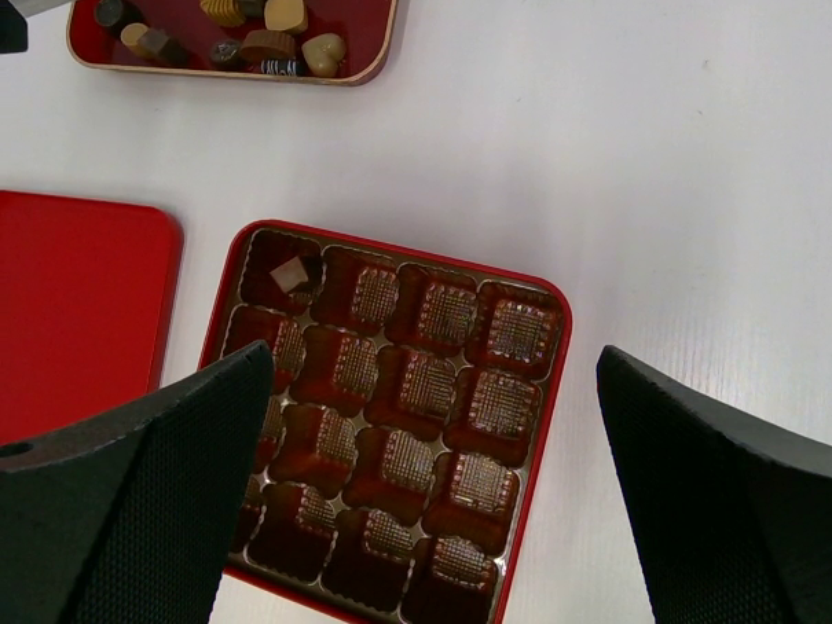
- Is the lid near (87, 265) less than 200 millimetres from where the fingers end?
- No.
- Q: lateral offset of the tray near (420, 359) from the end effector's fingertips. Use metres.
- Left by 0.010 metres.
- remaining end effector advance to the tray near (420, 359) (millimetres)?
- 86 millimetres.
